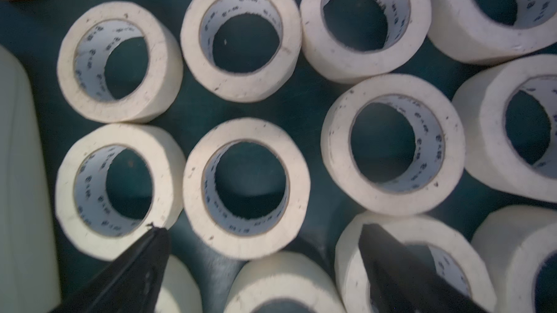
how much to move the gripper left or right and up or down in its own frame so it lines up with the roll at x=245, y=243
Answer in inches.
left by 0.5 inches; down by 3.3 inches

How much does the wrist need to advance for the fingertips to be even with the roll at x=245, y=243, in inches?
around 2.5 inches

